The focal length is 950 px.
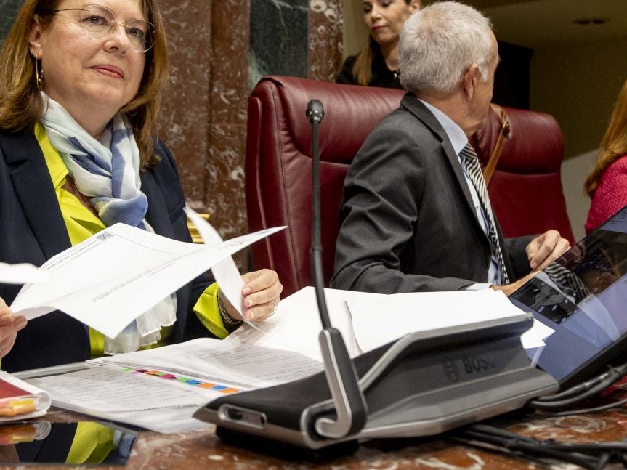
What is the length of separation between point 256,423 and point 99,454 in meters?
0.11

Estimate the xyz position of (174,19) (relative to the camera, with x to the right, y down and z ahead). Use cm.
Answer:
(-46, -71, 308)

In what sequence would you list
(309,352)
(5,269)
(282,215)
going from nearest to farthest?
(5,269)
(309,352)
(282,215)

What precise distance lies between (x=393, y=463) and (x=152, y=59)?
3.90ft

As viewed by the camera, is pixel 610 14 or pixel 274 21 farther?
pixel 610 14

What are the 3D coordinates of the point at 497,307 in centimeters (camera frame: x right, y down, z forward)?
(20, 8, 108)

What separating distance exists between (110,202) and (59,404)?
65cm

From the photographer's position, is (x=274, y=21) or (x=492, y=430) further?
(x=274, y=21)

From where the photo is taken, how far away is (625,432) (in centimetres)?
74

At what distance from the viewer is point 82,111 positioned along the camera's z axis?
5.04ft

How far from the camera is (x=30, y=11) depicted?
158 centimetres

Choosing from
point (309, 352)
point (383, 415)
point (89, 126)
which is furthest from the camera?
point (89, 126)

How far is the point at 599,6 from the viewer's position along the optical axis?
838cm

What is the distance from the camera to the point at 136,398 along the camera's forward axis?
84 cm

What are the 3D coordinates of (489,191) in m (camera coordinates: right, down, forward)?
(0.43, -0.11, 2.40)

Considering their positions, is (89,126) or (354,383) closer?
(354,383)

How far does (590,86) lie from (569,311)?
9.34 m

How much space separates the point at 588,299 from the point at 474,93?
3.76 feet

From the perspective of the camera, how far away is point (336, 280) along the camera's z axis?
180 centimetres

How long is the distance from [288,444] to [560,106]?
32.4ft

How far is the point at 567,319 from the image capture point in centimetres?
95

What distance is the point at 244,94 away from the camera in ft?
10.5

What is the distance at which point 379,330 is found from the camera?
1.05 meters
